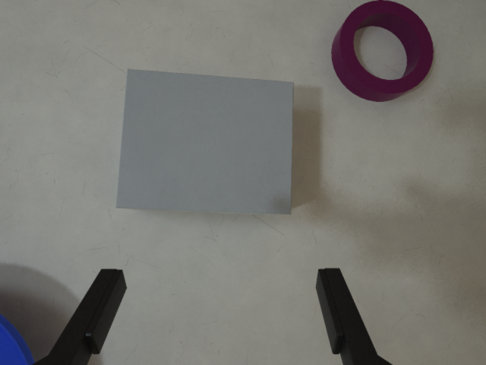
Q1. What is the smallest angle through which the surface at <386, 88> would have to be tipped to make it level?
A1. 1°

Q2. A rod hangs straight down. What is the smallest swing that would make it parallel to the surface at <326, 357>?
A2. 90°

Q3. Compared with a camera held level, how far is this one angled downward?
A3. 81°

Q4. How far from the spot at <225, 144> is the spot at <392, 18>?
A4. 25.0 centimetres

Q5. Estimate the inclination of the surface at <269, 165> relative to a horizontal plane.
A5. 0°

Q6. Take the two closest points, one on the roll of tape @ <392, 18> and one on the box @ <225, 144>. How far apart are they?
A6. 7.8 centimetres

